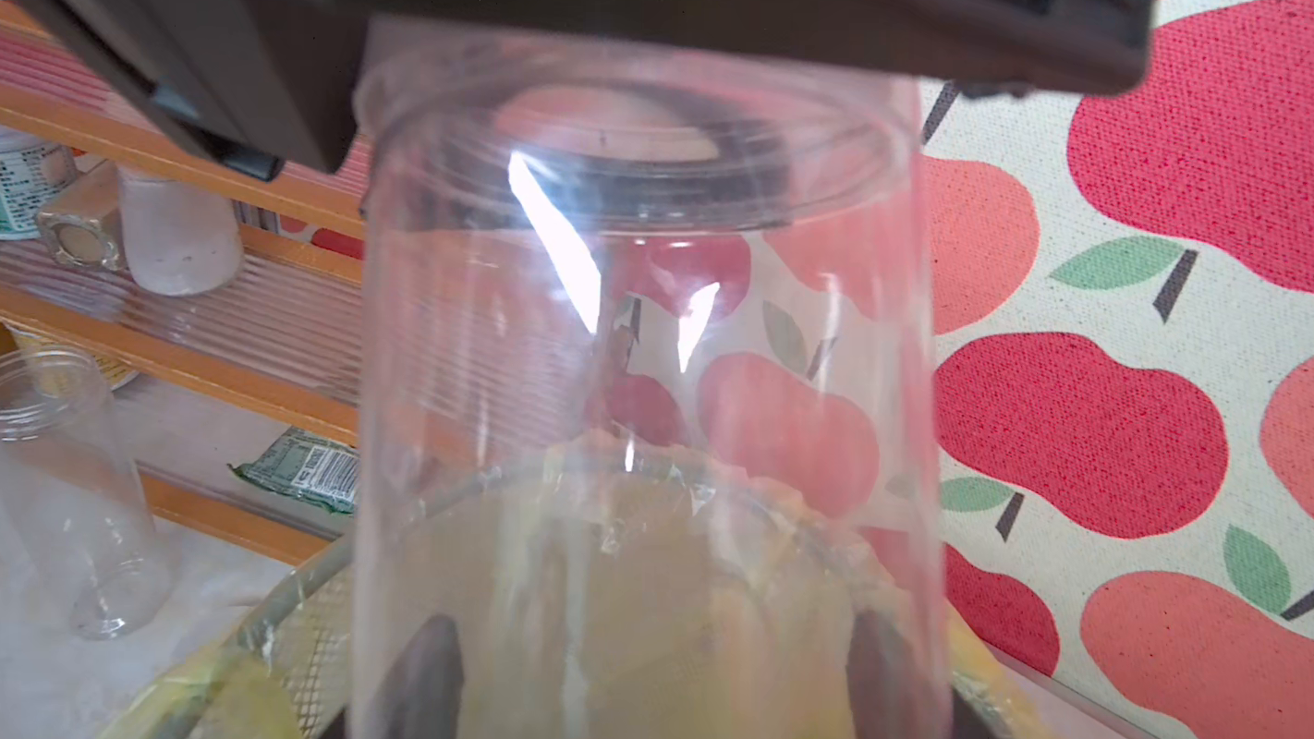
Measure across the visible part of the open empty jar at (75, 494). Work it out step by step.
Physical size ~ 18.7 cm
Edge pixels: (12, 352), (135, 629)
Size in the image = sqrt((135 - 12)**2 + (629 - 352)**2) = 303 px
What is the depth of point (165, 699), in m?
0.148
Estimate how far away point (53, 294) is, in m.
0.395
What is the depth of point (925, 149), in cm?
43.1
